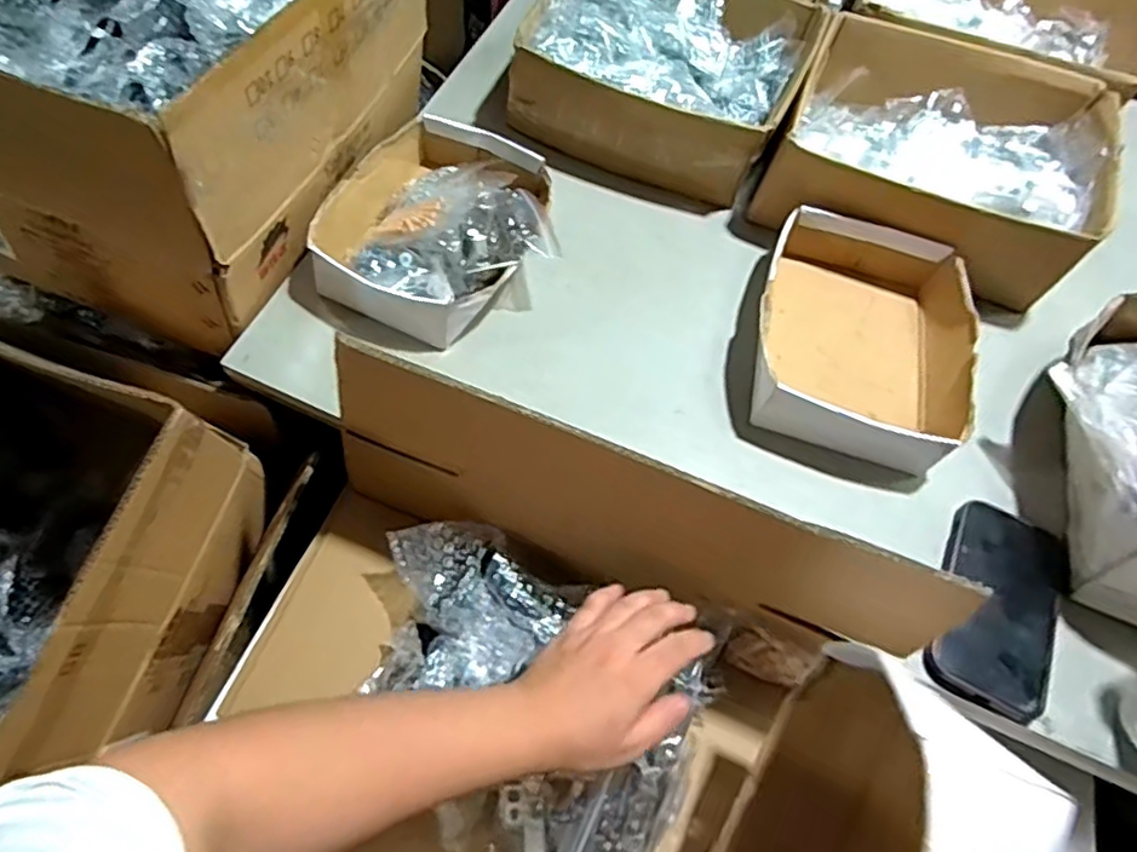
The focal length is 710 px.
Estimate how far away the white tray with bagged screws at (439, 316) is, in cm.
75.5
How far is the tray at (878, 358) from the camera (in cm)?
69.2
